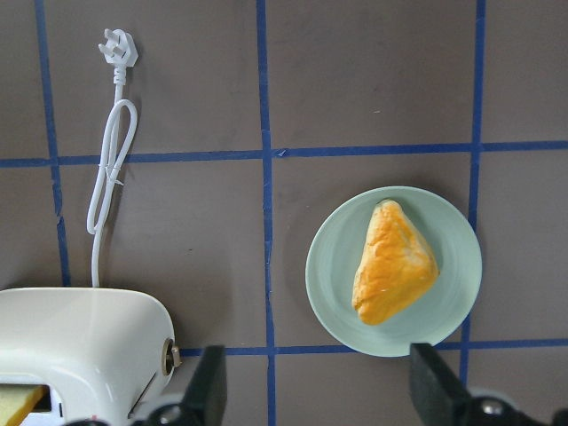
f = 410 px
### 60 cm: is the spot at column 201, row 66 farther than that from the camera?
No

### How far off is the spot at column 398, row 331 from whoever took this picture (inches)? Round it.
Around 19 in

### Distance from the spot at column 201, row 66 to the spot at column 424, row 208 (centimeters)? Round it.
Around 30 cm

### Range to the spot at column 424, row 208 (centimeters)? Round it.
Around 46 cm

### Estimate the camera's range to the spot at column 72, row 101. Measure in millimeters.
Around 462 mm

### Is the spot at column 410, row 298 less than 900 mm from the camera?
Yes

